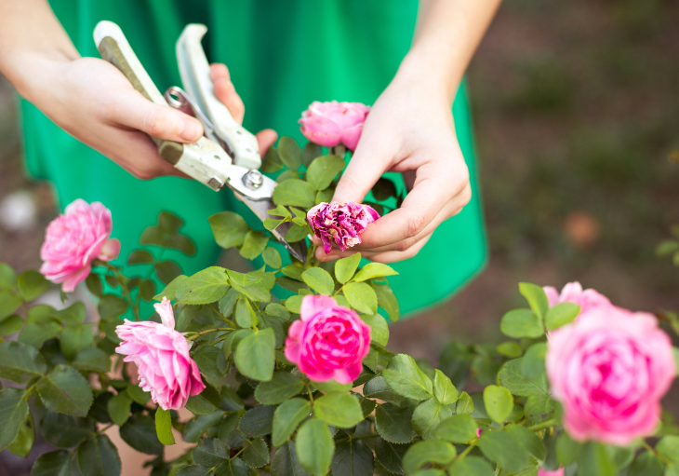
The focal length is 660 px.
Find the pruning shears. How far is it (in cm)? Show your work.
Pixel: (217, 121)
Opposite edges: (105, 20), (304, 259)
Apparent size = √((304 - 105)² + (259 - 20)²) = 311 px
Physical size ≈ 19.5 cm
Distance from the camera = focal length × physical size / apparent size = 660 × 19.5 / 311 = 41.4 cm
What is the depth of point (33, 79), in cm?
43.7
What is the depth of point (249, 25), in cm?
55.6
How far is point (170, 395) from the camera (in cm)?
29.4
